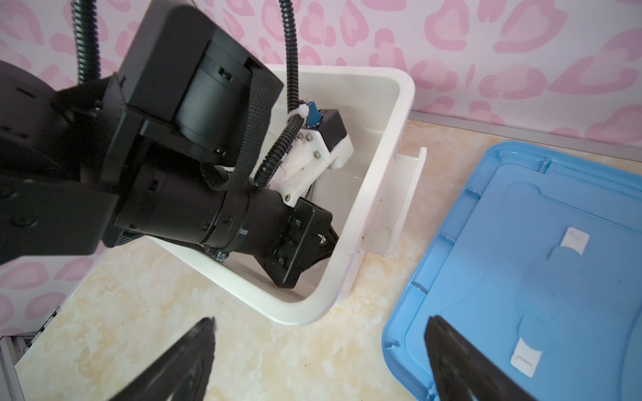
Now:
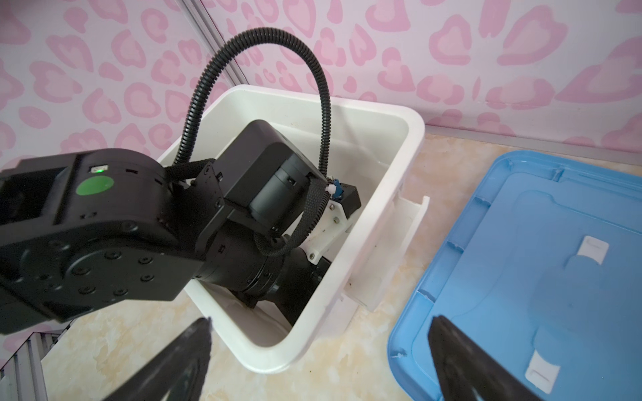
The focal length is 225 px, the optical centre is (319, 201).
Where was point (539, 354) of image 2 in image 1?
[523, 341]
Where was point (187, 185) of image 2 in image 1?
moved
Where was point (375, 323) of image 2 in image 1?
[369, 316]
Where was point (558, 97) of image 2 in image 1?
[549, 88]
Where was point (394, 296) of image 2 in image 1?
[387, 289]
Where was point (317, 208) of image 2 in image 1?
moved
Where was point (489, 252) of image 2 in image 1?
[478, 244]
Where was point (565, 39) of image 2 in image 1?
[563, 27]
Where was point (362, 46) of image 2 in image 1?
[354, 25]
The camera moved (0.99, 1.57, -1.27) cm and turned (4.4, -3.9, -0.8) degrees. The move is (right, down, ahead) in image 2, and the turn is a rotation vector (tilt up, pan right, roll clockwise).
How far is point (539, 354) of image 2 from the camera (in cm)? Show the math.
In image 1: (523, 341)
Lens distortion: small, but non-square pixels can throw off triangulation
Depth ~ 21.9 cm
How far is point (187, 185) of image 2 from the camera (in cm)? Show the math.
In image 1: it moved, so can't triangulate
Depth ~ 17.1 cm
